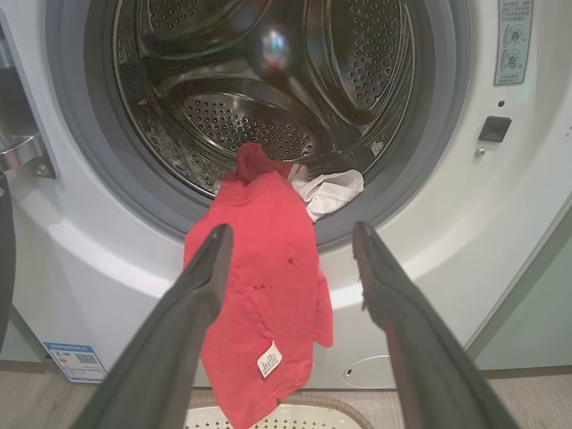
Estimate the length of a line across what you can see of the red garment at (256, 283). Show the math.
Actual size ≈ 28.3 cm
Edges: (234, 172), (280, 399)
Apparent size = sqrt((280 - 234)^2 + (399 - 172)^2) = 232 px
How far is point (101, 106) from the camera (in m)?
0.26
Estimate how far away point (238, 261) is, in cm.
32.0
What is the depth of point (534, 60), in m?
0.23
